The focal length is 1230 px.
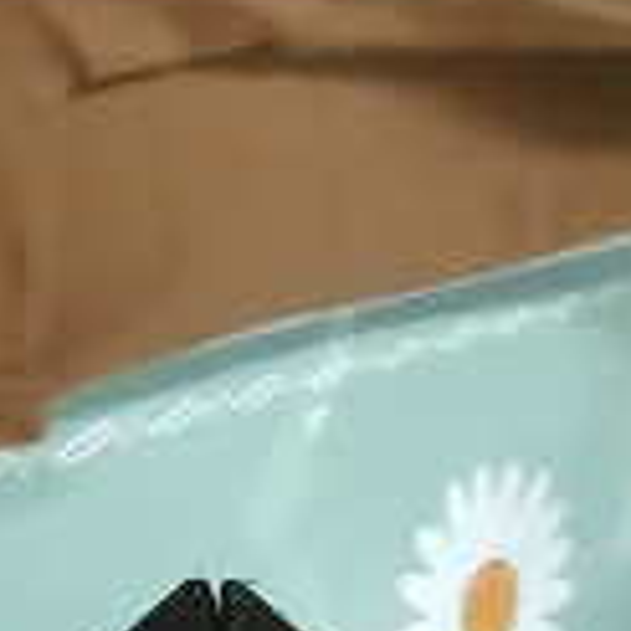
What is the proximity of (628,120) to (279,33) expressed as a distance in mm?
176

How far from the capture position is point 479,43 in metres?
0.442

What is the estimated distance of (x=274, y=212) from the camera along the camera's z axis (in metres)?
0.397

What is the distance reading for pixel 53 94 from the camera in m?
0.338

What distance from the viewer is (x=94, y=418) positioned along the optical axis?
0.356m

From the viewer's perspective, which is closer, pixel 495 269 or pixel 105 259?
pixel 105 259

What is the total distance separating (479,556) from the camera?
490 mm

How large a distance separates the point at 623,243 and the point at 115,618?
0.991 feet

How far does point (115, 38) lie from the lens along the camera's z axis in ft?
1.156

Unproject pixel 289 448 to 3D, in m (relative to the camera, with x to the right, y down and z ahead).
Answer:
(-0.009, 0.045, 0.413)

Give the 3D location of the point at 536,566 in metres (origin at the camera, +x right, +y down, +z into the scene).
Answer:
(0.093, 0.106, 0.518)

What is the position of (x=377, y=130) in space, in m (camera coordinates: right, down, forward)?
(0.021, -0.062, 0.429)

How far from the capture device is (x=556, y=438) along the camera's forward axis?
1.728ft

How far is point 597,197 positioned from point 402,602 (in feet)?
0.608

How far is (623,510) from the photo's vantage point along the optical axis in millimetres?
566

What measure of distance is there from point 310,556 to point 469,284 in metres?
0.127

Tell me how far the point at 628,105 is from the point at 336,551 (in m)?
0.212

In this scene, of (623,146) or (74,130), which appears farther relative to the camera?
(623,146)

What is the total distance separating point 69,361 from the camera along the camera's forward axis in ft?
1.133

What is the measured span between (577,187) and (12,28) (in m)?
0.258

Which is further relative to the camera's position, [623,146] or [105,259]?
[623,146]
